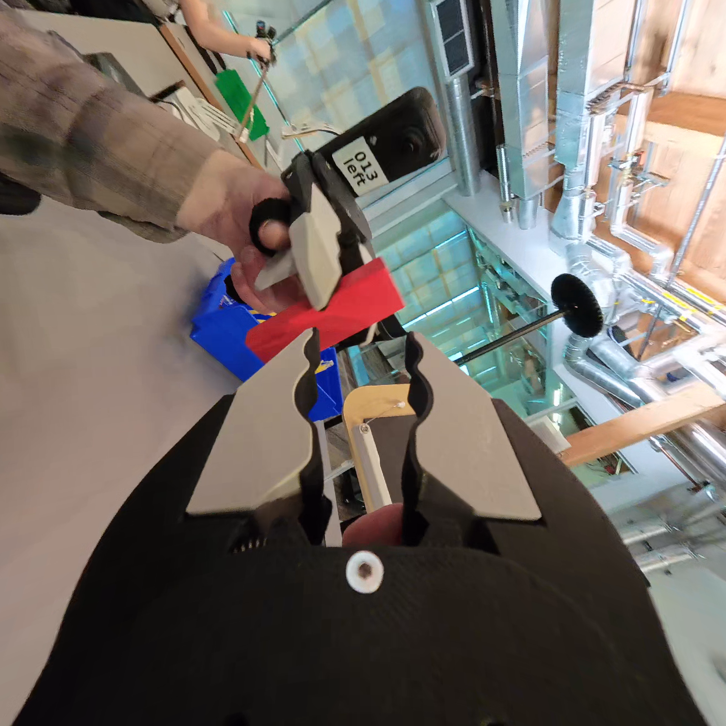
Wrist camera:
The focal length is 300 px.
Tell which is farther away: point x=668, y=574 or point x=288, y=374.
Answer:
point x=668, y=574
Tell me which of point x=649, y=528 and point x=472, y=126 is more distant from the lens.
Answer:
point x=472, y=126
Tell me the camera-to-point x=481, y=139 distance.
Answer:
around 14.7 feet
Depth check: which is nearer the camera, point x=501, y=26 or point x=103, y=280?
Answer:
point x=103, y=280
